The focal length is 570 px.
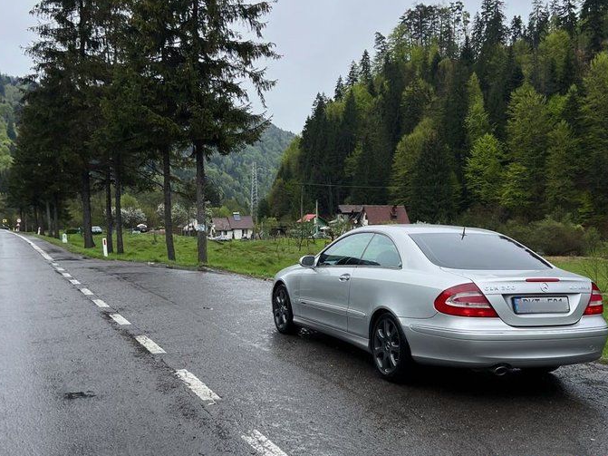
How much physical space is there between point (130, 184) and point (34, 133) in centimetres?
831

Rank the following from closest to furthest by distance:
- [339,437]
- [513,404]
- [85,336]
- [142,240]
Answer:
[339,437]
[513,404]
[85,336]
[142,240]

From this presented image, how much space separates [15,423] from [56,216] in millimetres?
61084

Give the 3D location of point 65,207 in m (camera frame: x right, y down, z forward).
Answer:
(-29.22, -2.54, 70.40)

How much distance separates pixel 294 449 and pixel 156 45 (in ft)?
63.2

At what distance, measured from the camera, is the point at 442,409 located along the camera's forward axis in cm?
484

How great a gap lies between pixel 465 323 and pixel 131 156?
1035 inches

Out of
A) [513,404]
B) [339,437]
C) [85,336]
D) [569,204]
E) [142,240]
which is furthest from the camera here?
[569,204]

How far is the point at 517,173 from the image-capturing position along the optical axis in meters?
77.7

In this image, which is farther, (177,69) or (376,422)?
(177,69)

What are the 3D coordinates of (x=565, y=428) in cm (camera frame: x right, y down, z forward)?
(204, 156, 442)

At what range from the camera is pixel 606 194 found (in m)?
71.9

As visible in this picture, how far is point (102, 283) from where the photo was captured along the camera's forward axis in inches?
590

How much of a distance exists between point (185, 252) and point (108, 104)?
595 inches

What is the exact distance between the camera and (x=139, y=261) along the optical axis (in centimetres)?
2392

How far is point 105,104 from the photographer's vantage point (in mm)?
22838

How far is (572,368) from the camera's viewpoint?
6.30m

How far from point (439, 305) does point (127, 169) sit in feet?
87.6

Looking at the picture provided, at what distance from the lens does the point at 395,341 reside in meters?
5.58

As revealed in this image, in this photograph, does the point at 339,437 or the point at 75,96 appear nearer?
the point at 339,437

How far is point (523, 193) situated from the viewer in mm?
76254

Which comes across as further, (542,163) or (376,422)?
(542,163)

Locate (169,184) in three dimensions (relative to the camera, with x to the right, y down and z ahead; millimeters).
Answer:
(-5684, -1839, 24299)
